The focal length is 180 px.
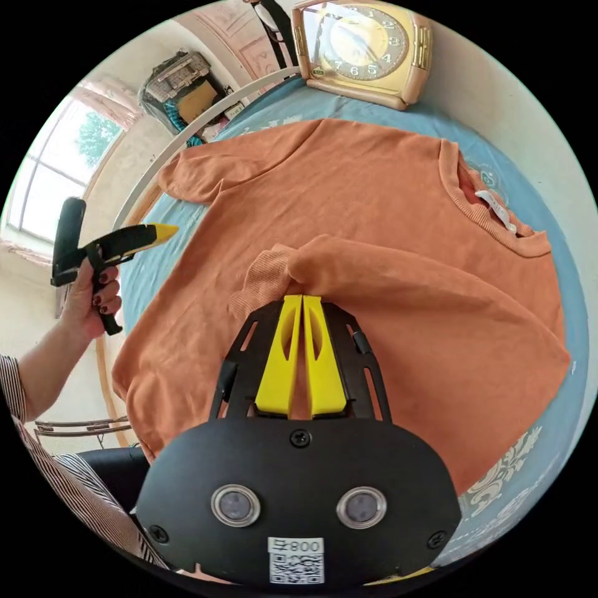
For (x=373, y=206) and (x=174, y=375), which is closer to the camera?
(x=373, y=206)

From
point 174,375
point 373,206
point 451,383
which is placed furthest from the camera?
point 174,375

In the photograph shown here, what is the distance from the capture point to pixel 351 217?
191 mm

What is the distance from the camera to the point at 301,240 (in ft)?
0.676

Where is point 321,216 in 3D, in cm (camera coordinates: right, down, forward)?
(2.4, -10.9, 20.3)

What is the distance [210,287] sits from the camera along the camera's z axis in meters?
0.244

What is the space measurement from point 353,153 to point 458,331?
27.9 cm

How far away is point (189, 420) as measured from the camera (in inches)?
8.74

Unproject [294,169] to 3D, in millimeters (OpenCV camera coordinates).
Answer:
(-11, -210, 226)

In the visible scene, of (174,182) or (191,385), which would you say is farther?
(174,182)

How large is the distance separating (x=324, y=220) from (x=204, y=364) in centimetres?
26.0

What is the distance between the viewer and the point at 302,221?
210mm

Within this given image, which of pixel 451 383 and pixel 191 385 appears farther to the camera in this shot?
pixel 191 385

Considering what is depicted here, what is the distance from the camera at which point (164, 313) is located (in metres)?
0.276

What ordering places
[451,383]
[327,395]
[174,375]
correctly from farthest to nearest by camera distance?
1. [174,375]
2. [451,383]
3. [327,395]

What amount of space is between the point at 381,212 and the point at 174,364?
0.394 metres

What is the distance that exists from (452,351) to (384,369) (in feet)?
0.255

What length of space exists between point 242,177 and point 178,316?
26.5 cm

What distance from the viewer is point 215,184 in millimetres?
254

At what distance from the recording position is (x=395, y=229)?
0.567ft

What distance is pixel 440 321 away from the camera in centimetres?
14.5

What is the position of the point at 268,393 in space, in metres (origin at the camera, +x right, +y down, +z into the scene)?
(-0.013, 0.036, 0.063)

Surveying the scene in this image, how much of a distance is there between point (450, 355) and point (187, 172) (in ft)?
1.847
